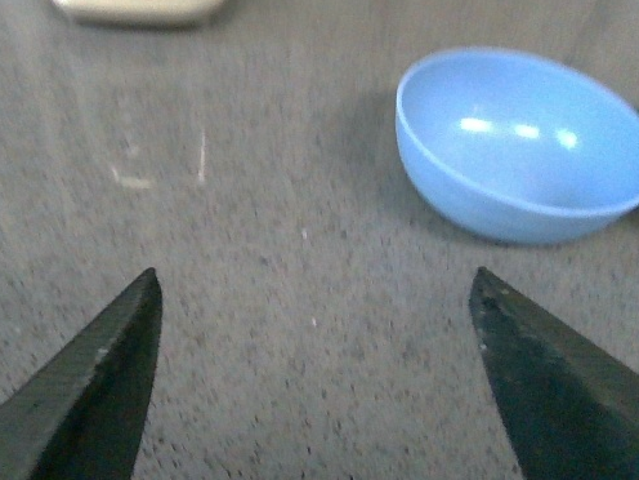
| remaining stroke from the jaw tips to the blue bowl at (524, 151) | 8 inches |
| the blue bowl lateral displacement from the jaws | right by 6 inches |
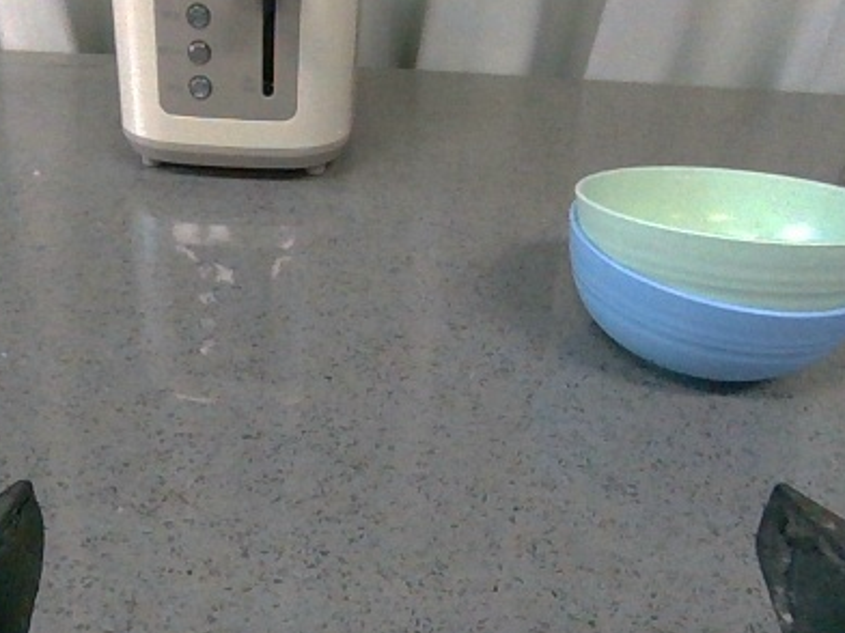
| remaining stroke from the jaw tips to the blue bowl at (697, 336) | 9 inches |
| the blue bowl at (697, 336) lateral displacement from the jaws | right by 6 inches |
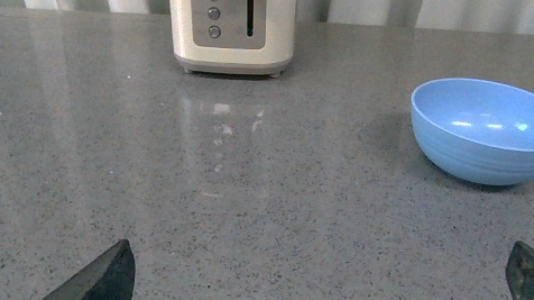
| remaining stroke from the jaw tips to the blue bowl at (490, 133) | 12 inches |
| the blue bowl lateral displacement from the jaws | right by 8 inches |
